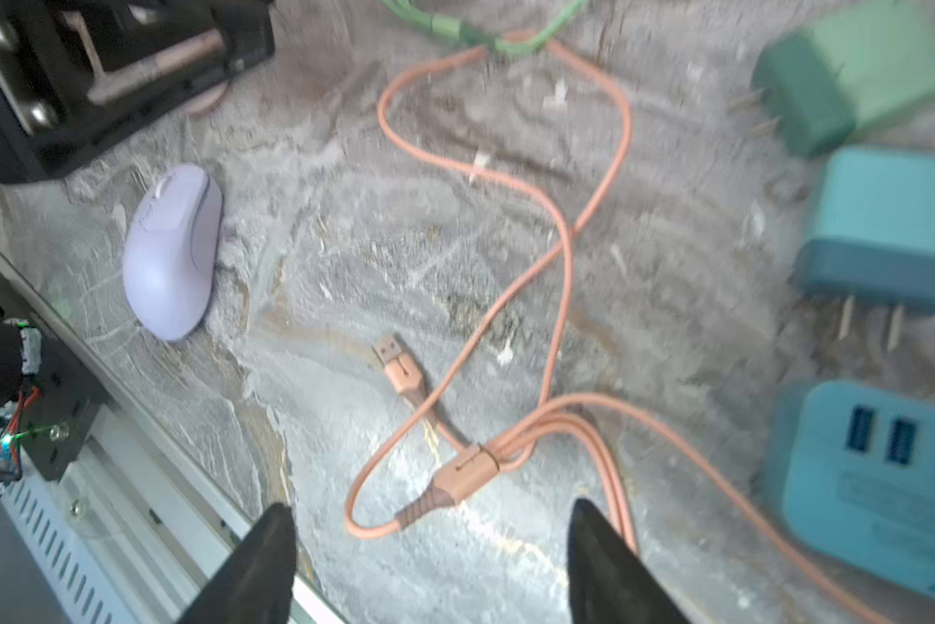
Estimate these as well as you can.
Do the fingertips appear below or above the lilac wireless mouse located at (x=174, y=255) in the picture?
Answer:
below
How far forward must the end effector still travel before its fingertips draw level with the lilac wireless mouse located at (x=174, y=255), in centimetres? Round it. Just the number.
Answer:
20
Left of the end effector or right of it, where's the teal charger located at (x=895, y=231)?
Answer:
right
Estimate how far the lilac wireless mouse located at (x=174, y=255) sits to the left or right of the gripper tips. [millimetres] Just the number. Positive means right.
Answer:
-166
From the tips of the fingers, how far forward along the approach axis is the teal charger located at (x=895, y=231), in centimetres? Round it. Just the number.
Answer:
8
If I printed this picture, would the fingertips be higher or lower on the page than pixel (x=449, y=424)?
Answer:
lower
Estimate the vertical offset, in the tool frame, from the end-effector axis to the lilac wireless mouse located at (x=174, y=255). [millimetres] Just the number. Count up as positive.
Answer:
-42
